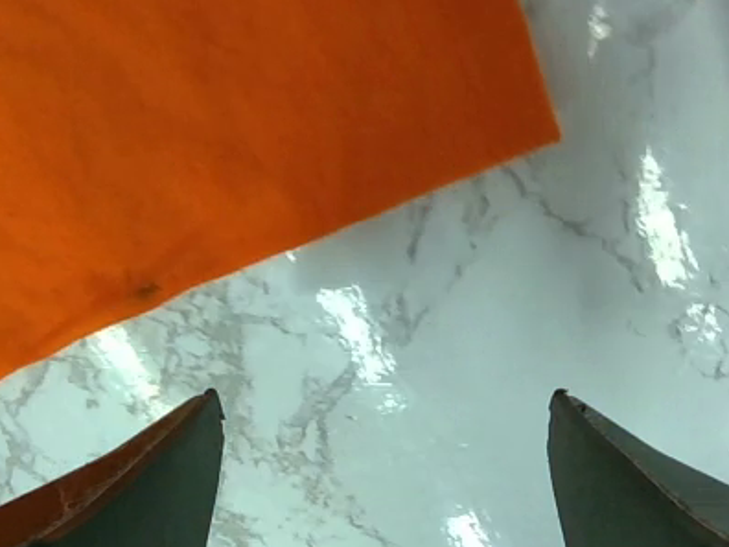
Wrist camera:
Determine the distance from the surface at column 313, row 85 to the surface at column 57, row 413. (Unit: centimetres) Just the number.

12.5

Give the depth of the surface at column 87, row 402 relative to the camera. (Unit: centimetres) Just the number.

20.6

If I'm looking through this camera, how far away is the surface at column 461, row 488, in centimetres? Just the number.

19.5

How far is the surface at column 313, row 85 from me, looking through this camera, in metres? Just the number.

0.157

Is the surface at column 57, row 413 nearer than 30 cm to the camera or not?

yep

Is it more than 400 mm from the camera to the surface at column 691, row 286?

nope

